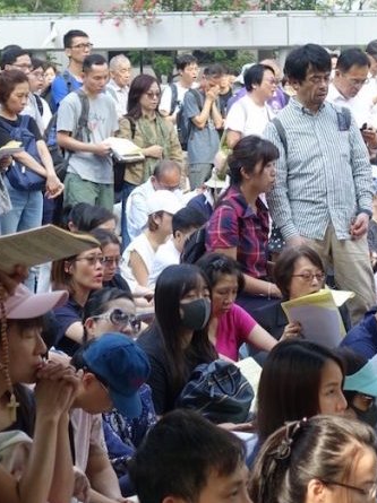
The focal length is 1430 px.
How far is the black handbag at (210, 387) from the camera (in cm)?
550.4
